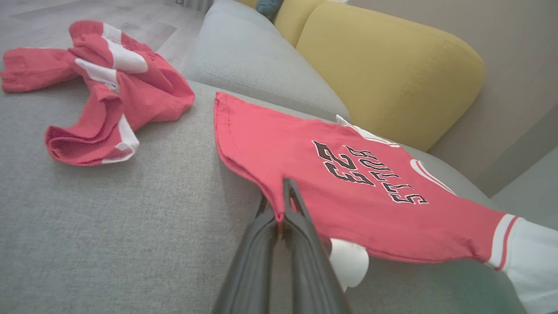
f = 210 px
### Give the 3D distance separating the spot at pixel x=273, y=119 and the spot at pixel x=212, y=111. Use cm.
Close to 10.0 cm.

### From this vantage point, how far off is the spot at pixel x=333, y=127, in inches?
Its depth is about 16.2 in.

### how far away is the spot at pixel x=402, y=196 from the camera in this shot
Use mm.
The spot at pixel x=402, y=196 sits about 289 mm away.

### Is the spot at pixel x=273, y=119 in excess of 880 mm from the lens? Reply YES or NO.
NO.

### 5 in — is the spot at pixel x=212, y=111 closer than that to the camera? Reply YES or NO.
NO.

